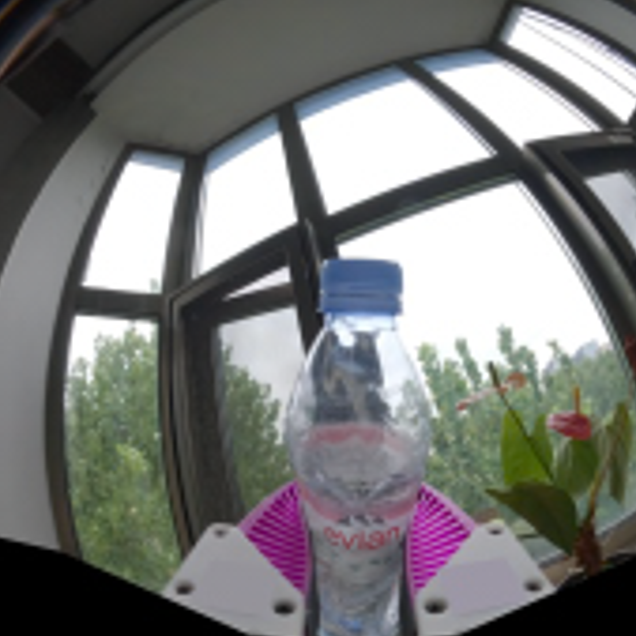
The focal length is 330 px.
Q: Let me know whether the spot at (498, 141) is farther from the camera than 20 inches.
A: yes
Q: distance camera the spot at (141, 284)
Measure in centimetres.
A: 118.5 centimetres
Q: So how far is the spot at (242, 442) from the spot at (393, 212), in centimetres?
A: 80.3 centimetres
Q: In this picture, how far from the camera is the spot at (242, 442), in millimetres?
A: 867 millimetres
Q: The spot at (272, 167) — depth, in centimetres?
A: 137.5 centimetres
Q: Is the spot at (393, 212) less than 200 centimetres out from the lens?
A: yes
